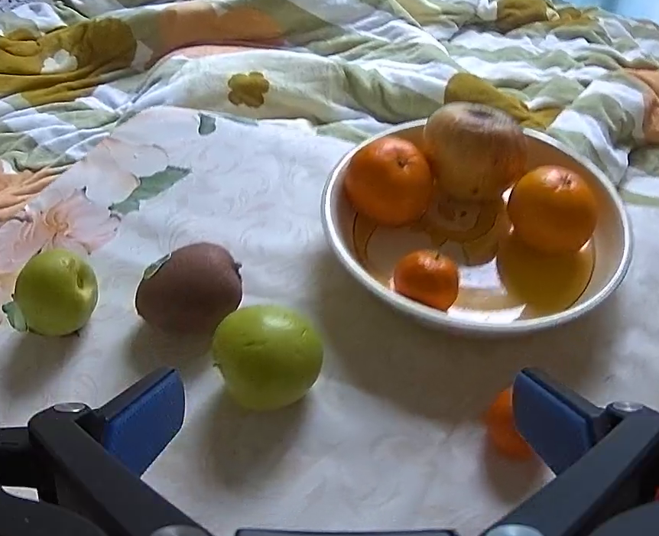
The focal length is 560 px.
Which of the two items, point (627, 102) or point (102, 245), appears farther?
point (627, 102)

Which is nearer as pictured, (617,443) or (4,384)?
(617,443)

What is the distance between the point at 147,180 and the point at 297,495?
0.906 feet

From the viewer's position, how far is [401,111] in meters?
0.789

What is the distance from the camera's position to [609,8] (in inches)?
50.56

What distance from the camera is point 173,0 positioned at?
3.417ft

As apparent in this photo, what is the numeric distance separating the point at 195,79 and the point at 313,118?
19.8 centimetres

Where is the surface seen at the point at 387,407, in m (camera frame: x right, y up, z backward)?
(0.030, -0.071, -0.285)

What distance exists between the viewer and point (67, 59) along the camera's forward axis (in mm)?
943

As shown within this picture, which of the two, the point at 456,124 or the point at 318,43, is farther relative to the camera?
the point at 318,43

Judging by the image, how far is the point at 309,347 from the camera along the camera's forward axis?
0.271 meters

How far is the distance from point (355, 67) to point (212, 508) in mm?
710

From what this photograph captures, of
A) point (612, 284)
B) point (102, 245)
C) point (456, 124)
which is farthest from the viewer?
point (102, 245)

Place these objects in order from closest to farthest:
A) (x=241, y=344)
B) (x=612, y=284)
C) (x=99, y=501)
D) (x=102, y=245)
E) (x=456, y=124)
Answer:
(x=99, y=501) < (x=241, y=344) < (x=612, y=284) < (x=456, y=124) < (x=102, y=245)

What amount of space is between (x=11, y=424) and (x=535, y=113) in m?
0.781

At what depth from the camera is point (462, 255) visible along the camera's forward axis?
34.9 cm

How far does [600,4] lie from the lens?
1.287 metres

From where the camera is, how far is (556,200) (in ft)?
1.045

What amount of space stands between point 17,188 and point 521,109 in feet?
2.397

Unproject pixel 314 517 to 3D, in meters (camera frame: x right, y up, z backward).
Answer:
(-0.007, -0.115, -0.246)

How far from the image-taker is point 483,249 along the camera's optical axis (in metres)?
0.352

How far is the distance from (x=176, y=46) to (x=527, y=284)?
838 millimetres

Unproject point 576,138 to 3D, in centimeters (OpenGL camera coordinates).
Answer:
(30.3, 15.8, -64.3)
